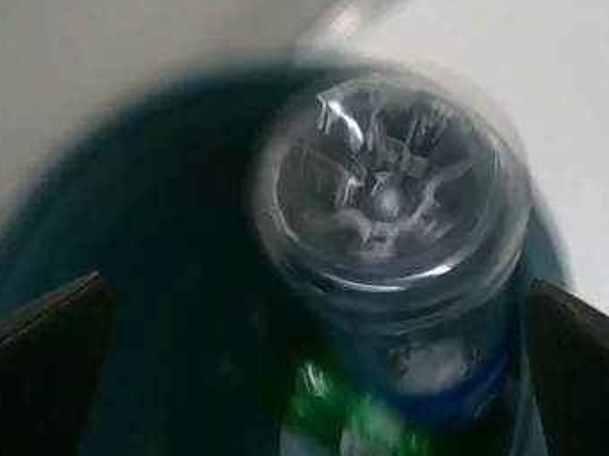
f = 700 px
Find the depth of the spot at pixel (184, 360). Answer in mm. -> ~362 millimetres
Find the depth of the spot at pixel (205, 260). Answer in mm. -> ~343 millimetres
Find the depth of the spot at pixel (91, 36). Answer in mm. -> ~526 millimetres
Find the depth of the spot at pixel (467, 187). Answer in mm. -> ~216 millimetres
Find the depth of the spot at pixel (11, 252). Answer in mm. -> ~289 millimetres
Find the depth of the spot at pixel (123, 54). Answer in mm. -> ~550 millimetres
Is the spot at pixel (264, 43) out past 400 millimetres from the camera? (yes/no) -> yes
how far apart the spot at pixel (264, 43) and the spot at pixel (467, 187)
Answer in mm. -> ~433 millimetres
